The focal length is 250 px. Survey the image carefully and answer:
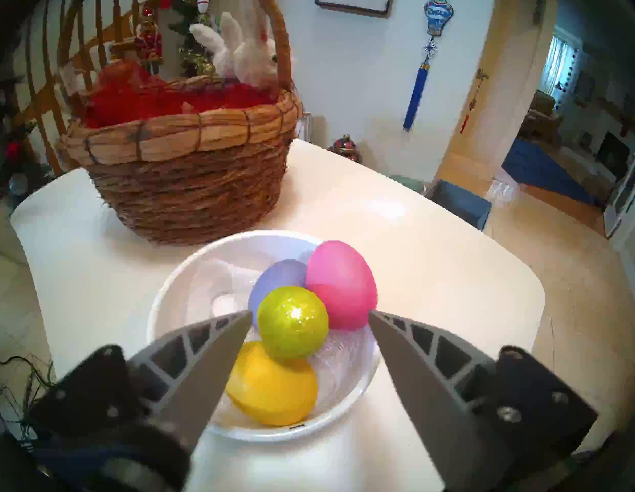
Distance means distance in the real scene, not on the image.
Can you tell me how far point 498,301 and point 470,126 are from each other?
8.097 feet

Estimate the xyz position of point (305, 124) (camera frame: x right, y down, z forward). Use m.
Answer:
(-0.063, -0.669, 1.326)

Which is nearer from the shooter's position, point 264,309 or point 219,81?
point 264,309

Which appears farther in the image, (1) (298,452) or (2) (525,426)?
(1) (298,452)

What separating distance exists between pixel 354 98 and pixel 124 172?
4.593 ft

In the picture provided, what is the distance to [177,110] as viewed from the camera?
297mm

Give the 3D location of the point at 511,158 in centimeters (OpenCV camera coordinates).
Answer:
(236.3, -106.3, 272.6)

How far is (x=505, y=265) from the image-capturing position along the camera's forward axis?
0.896 ft

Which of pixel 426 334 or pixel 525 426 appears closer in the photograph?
pixel 525 426

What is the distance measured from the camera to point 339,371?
0.441 ft

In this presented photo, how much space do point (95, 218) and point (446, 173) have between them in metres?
2.612

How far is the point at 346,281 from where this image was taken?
0.134 metres

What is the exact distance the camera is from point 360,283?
0.443ft

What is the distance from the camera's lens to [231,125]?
0.174m

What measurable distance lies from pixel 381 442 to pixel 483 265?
0.717 ft

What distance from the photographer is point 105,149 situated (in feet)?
0.486

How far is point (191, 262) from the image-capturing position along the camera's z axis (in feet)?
0.538
